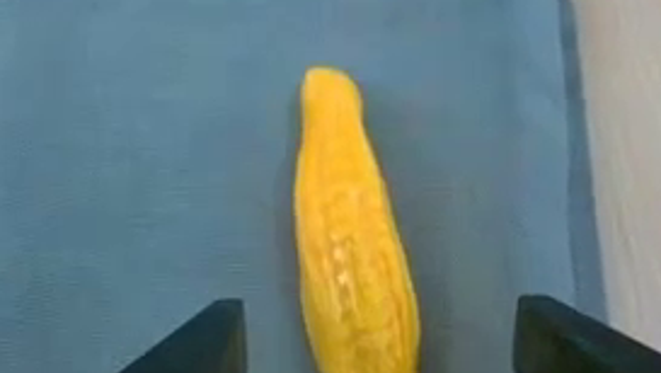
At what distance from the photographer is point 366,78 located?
0.14 m

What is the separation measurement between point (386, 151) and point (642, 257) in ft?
0.16

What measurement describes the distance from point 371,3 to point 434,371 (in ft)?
0.23

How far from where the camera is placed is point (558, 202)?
0.13 m

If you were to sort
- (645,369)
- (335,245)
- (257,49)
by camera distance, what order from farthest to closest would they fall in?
(257,49)
(335,245)
(645,369)

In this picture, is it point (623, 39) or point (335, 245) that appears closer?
point (335, 245)

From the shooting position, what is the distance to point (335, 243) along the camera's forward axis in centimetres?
12.1

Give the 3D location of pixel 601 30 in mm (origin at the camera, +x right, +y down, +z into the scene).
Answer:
(53, -31, 156)

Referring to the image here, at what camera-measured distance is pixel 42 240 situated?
12.8cm

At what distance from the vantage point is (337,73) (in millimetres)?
139

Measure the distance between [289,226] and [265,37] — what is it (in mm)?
37

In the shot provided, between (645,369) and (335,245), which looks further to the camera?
(335,245)

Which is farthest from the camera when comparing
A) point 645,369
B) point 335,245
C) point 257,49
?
point 257,49

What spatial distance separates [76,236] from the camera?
128mm

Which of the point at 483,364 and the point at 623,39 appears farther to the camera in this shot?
the point at 623,39

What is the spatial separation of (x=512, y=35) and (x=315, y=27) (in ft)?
0.12

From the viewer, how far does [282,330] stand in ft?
0.41

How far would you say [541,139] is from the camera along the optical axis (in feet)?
0.45

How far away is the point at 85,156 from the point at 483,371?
0.07 meters

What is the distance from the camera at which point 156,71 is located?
14.1 centimetres

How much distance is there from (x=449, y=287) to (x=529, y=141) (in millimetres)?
30

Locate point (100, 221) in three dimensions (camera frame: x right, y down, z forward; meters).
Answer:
(-0.038, 0.006, 0.130)

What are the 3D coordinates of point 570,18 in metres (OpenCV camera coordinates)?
(0.045, -0.032, 0.149)
